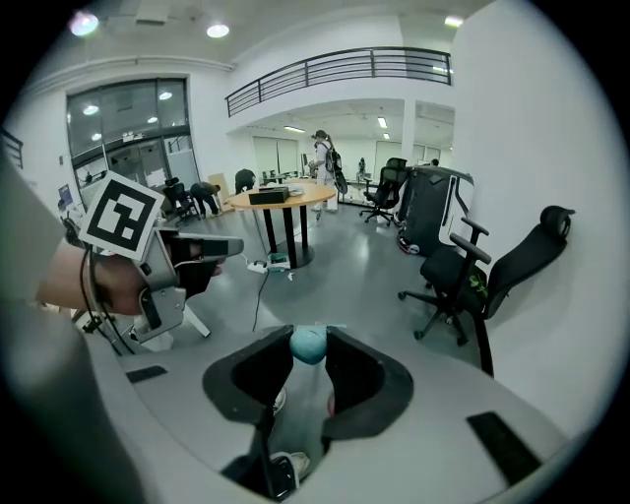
Q: Of the spot at (209,148) and the spot at (445,216), is the latter farther from the camera?
A: No
Q: Under 400 centimetres from the camera, the spot at (326,245)?
A: Yes
Q: Give the depth of the spot at (252,166) relative to the camera. Use cm. A rough figure will do. Say it as you would aloud.
A: Four hundred sixty-seven centimetres
Q: What distance separates the spot at (295,229) from the camera? Use cm. A rough figure will do. Say it as you would aloud.
A: Two hundred thirty-eight centimetres
Q: What depth does the camera see the spot at (368,170) at? Use cm. A rough figure will do. Say it as you would aloud.
A: Five hundred thirty-one centimetres
Q: What distance separates the spot at (189,200) from the camera? Use cm. A rough figure will do. Say it as you would aloud.
A: Three hundred four centimetres
Q: Could you work out the distance between the spot at (189,200) and the spot at (295,229)? Use cm. A rough figure will do. Say it as you would aloud.
A: Three hundred fifteen centimetres
